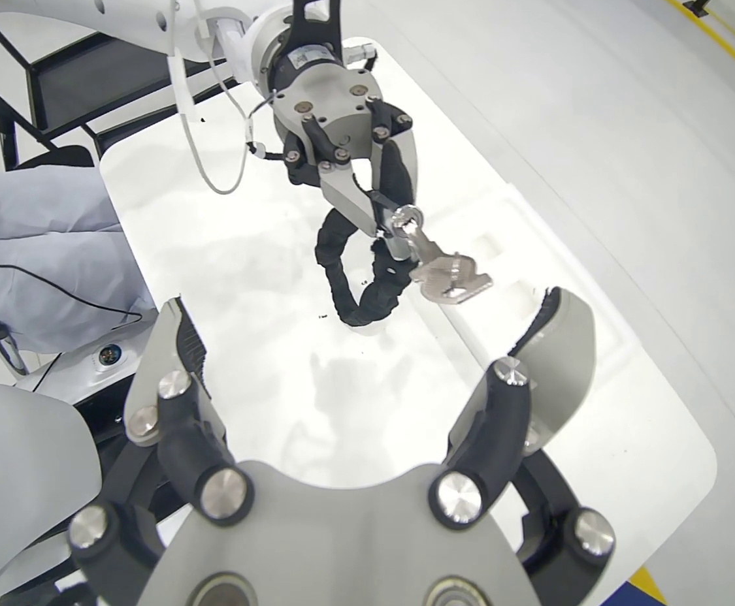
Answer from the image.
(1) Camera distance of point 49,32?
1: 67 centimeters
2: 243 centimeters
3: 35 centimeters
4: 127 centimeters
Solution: 4
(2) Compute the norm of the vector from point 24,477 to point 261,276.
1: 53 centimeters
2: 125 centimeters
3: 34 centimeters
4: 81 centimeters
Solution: 3
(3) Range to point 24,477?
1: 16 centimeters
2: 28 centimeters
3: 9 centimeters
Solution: 2
